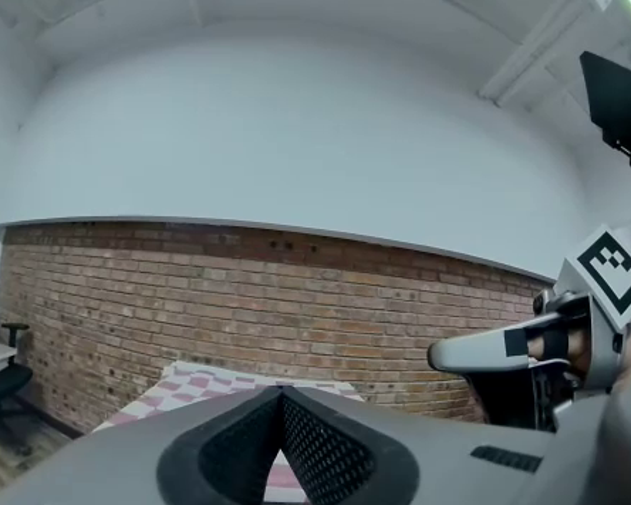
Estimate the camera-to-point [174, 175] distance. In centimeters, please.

84.7

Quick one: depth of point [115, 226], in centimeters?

87.6

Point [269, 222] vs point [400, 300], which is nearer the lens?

point [269, 222]

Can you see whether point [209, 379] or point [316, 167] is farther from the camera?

point [316, 167]

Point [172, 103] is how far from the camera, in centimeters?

92.2

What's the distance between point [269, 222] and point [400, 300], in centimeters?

73.7

